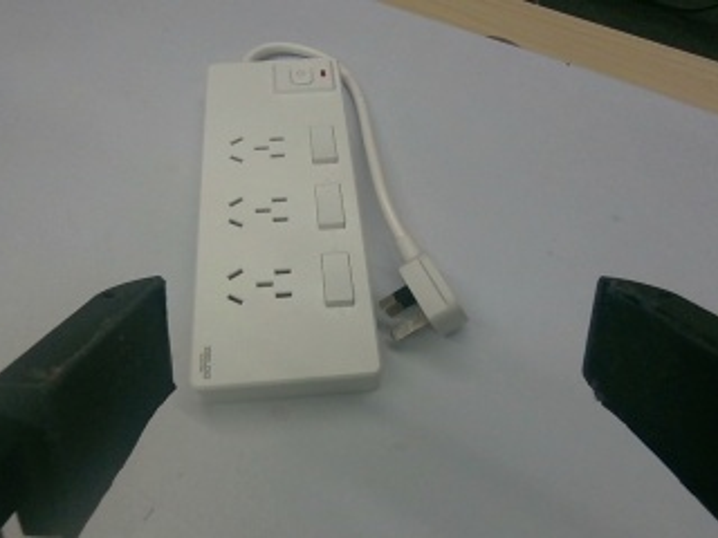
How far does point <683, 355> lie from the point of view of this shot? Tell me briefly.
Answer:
78 millimeters.
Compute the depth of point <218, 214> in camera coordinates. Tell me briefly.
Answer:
Maybe 254 millimeters.
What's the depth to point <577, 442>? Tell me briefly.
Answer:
231 millimeters or so.
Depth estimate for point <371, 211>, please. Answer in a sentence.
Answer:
I'd say 288 millimeters.
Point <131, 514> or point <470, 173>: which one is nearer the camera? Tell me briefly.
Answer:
point <131, 514>
